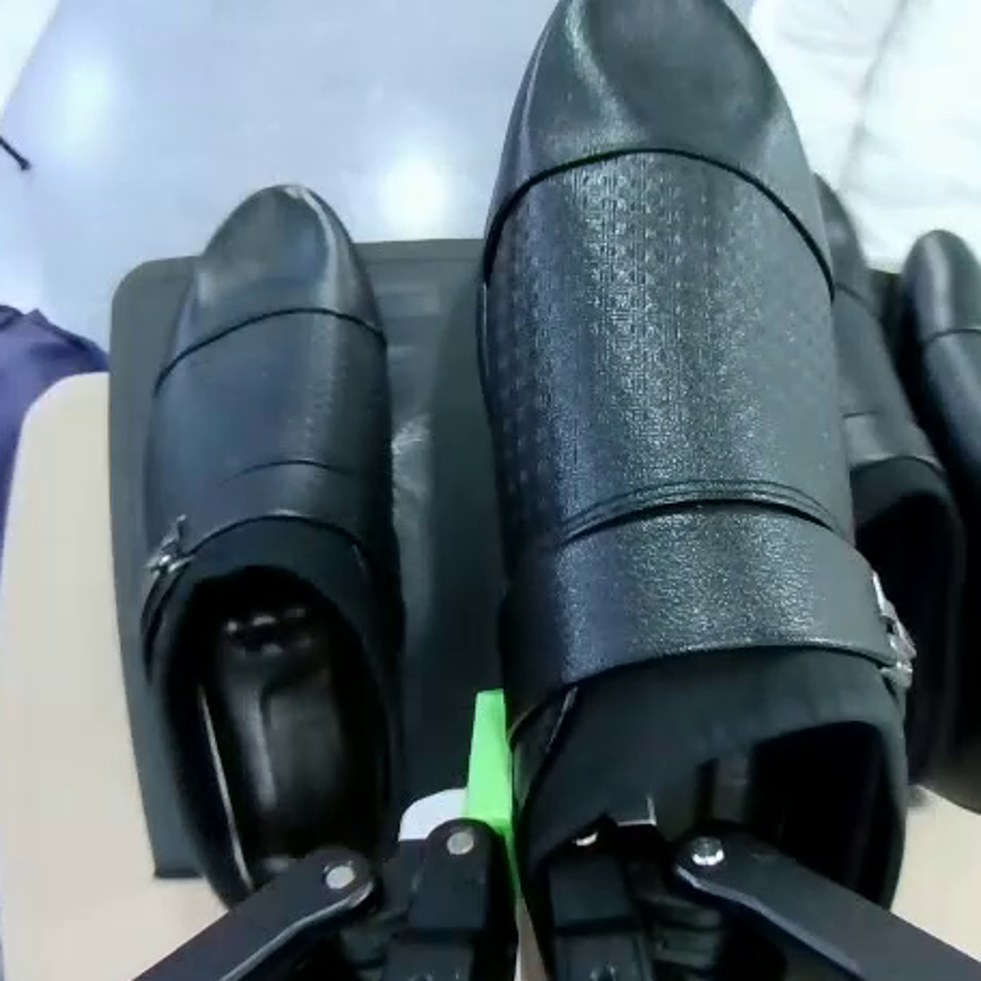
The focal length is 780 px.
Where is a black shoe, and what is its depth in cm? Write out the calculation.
Position in the image: (274, 599)
Edges: (152, 550), (393, 536)
Apparent size = √((393 - 152)² + (550 - 536)²) = 241 px
Real size ≈ 7.2 cm
Distance from the camera = focal length · real size / apparent size = 780 · 7.2 / 241 = 23.3 cm
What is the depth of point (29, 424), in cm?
38.4
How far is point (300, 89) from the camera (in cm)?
165.4
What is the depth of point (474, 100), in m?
1.70
